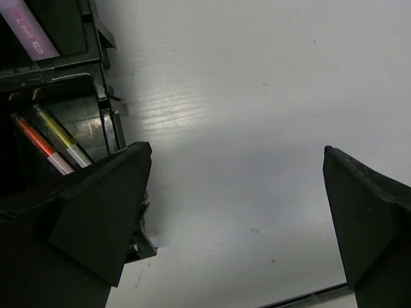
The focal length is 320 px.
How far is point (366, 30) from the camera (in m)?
0.38
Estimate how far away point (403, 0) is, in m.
0.39
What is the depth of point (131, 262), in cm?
29.4
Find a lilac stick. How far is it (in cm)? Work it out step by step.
Pixel: (20, 11)
Endpoints: (6, 21), (27, 6)
Size in the image = √((27 - 6)² + (21 - 6)²) = 26 px
Physical size ≈ 2.3 cm
Depth = focal length × physical size / size in the image = 320 × 2.3 / 26 = 28.3 cm
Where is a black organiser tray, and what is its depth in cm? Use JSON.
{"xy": [101, 89], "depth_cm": 25.3}
